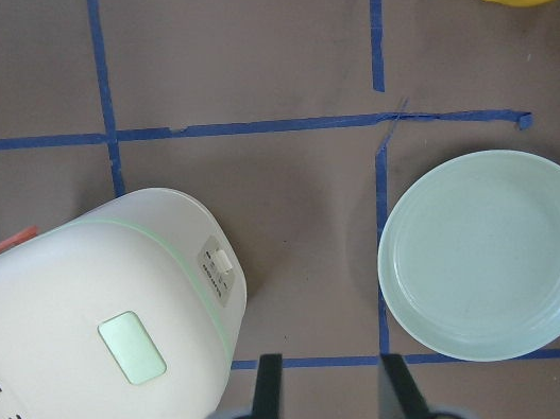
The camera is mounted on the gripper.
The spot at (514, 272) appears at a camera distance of 445 mm.
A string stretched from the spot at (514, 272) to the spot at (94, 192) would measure 398 mm.
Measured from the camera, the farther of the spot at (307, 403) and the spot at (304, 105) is the spot at (307, 403).
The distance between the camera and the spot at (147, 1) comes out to 420 mm.
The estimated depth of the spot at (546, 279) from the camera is 443 mm.
